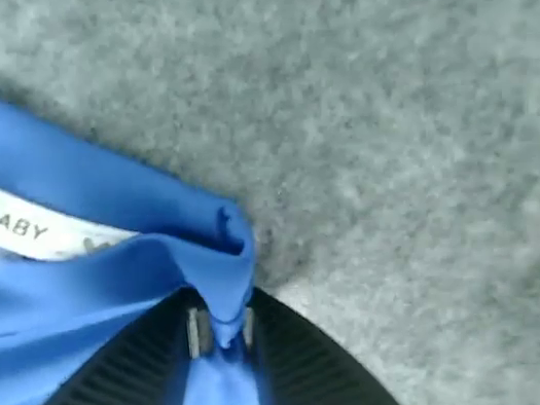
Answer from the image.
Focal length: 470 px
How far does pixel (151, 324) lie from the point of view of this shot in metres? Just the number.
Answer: 0.109
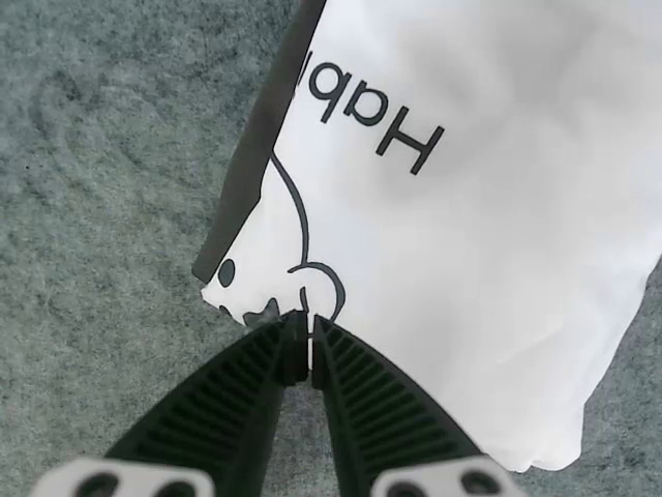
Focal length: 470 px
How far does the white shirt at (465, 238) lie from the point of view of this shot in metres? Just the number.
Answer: 0.162
